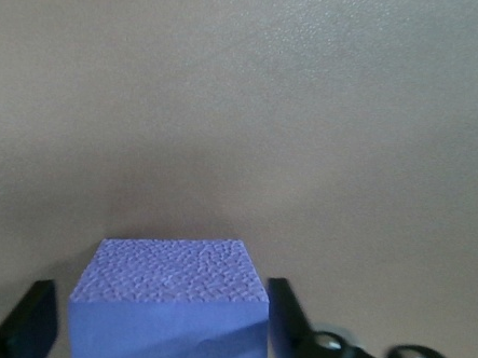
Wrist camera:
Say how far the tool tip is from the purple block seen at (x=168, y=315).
The gap is 4.1 cm.
